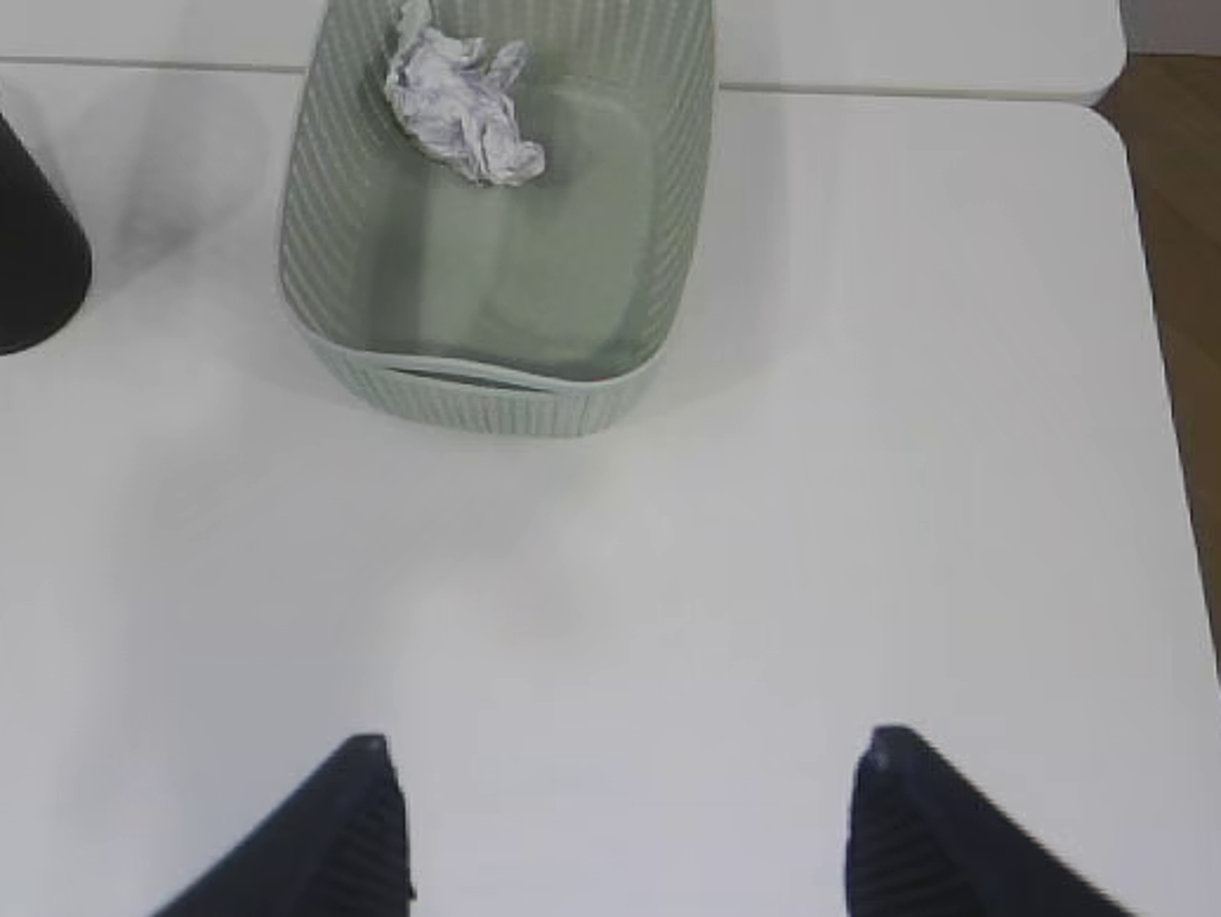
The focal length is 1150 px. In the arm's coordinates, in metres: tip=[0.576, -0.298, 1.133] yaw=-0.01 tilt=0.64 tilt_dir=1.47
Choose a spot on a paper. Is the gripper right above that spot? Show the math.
Paper: pixel (449, 95)
Where the gripper would land: (547, 766)
Gap right in the image ~ -0.044 m
Gap up in the image ~ 0.276 m
Image right, in the arm's axes = (cos(yaw), sin(yaw)) = (cos(-0.01), sin(-0.01)) = (1.000, -0.010)
Image up, in the arm's axes = (-sin(yaw), cos(yaw)) = (0.010, 1.000)
Move = gap right * image right + gap up * image up = -0.044 * (1.000, -0.010) + 0.276 * (0.010, 1.000) = (-0.041, 0.276) m
Goal = tip + move = (0.576, -0.298) + (-0.041, 0.276) = (0.535, -0.022) m
Length of the move = sqrt((-0.041)**2 + 0.276**2) = 0.279 m
Lined up (within 0.02 m)? 0.279 >= 0.02, so no
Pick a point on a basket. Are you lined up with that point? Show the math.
Basket: pixel (479, 307)
Where the gripper would land: (547, 766)
Gap right in the image ~ -0.032 m
Gap up in the image ~ 0.202 m
Image right, in the arm's axes = (cos(yaw), sin(yaw)) = (cos(-0.01), sin(-0.01)) = (1.000, -0.010)
Image up, in the arm's axes = (-sin(yaw), cos(yaw)) = (0.010, 1.000)
Move = gap right * image right + gap up * image up = -0.032 * (1.000, -0.010) + 0.202 * (0.010, 1.000) = (-0.030, 0.202) m
Goal = tip + move = (0.576, -0.298) + (-0.030, 0.202) = (0.546, -0.096) m
Length of the move = sqrt((-0.030)**2 + 0.202**2) = 0.204 m
Lined up (within 0.02 m)? 0.204 >= 0.02, so no
